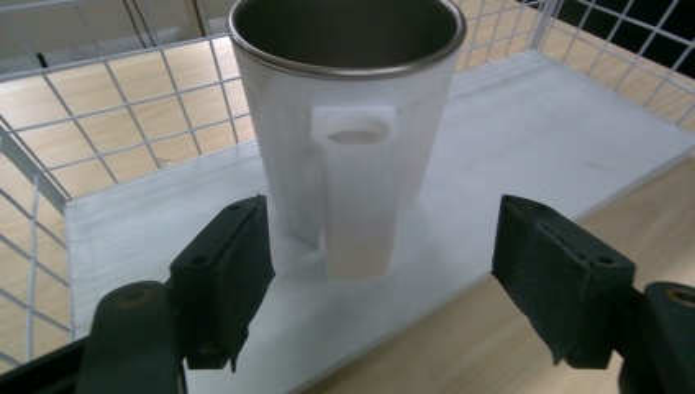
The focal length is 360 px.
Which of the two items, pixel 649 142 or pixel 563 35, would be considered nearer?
pixel 649 142

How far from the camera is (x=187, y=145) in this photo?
24.6cm

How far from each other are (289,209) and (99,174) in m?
0.14

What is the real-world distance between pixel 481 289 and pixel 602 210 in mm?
107

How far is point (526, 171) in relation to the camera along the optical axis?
224 millimetres

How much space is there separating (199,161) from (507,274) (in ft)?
0.63

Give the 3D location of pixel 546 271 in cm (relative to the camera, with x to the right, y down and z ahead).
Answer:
(4.5, 1.7, 8.1)

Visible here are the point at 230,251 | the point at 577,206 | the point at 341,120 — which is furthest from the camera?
the point at 577,206

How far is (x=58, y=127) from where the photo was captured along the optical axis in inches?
10.17

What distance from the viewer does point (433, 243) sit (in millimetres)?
187

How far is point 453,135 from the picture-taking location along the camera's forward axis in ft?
0.81

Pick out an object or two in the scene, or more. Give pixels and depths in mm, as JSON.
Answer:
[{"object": "white mug", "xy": [349, 138], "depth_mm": 115}]

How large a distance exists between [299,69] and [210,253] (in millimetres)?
67

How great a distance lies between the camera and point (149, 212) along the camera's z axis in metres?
0.20

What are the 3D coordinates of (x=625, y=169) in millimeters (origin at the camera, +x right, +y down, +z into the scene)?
(179, -18, 227)

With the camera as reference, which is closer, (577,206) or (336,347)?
(336,347)

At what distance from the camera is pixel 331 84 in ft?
0.36

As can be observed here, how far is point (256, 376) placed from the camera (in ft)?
0.47
